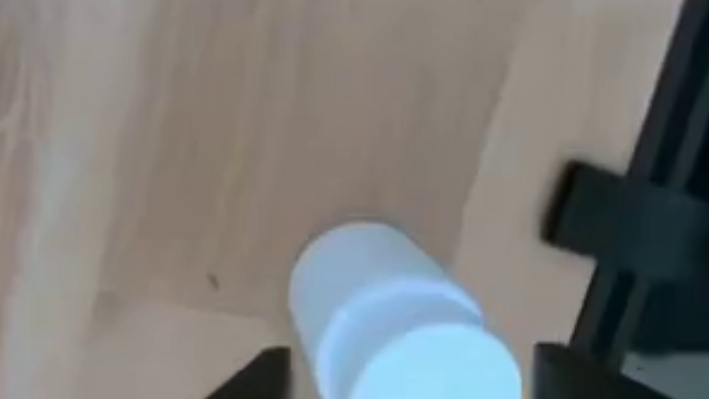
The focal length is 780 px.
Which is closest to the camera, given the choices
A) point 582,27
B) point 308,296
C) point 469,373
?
point 469,373

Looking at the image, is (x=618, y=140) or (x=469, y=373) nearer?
(x=469, y=373)

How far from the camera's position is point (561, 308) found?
234 mm

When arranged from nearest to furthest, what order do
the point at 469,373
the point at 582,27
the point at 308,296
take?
the point at 469,373, the point at 308,296, the point at 582,27

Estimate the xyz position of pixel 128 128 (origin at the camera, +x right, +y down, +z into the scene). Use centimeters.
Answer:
(-5.7, -1.8, 19.5)

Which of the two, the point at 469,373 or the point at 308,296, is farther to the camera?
the point at 308,296

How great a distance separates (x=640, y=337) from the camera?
244mm

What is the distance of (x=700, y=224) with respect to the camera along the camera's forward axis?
23.1 centimetres

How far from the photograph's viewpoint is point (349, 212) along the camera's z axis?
0.699ft

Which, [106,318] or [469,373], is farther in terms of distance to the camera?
[106,318]

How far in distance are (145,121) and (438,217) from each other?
8.3 cm

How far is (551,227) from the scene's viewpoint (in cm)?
22.5

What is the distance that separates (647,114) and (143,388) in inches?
6.41

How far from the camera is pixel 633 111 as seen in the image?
0.23m

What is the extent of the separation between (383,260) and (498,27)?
0.242ft

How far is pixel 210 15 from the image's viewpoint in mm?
194

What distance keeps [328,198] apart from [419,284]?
0.169 feet

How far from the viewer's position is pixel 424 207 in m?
0.22

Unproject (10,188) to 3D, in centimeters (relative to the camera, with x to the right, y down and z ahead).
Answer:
(-8.6, -0.3, 19.2)

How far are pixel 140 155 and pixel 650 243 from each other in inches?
5.73

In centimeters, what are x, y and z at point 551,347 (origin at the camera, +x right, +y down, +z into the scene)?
(2.7, 2.0, 10.5)

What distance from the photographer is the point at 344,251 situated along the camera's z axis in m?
0.20
